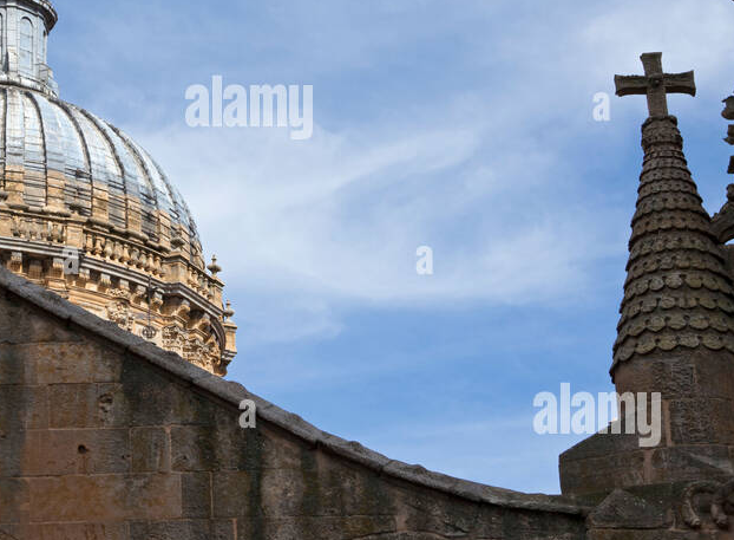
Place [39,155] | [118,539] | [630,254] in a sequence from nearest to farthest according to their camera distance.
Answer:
[118,539] → [630,254] → [39,155]

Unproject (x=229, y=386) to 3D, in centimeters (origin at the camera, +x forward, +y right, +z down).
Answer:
(1071, -91, 78)

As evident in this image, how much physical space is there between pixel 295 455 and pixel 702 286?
337 cm

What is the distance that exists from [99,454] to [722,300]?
462 cm

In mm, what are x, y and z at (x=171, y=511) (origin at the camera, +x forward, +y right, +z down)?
(10421, -1262, 1551)

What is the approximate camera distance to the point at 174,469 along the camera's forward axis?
10498 mm

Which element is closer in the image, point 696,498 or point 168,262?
point 696,498

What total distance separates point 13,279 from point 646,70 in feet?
17.6

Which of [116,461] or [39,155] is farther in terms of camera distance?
[39,155]

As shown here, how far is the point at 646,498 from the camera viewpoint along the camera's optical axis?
10527 mm

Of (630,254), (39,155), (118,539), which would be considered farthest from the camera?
(39,155)

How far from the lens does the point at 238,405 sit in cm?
1056

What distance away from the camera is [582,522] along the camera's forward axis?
10.5 m

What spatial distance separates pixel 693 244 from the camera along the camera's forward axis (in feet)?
39.7

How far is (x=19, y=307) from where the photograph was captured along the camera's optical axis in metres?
10.8

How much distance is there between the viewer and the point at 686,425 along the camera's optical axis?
11245mm

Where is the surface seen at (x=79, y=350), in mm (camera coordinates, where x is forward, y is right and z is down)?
(10697, -1921, 539)

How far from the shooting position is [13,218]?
200 feet

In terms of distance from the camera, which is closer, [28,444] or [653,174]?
[28,444]

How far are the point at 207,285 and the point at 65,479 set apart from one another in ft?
187

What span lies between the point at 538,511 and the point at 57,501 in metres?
3.10

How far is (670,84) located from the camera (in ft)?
42.5

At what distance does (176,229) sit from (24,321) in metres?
57.4
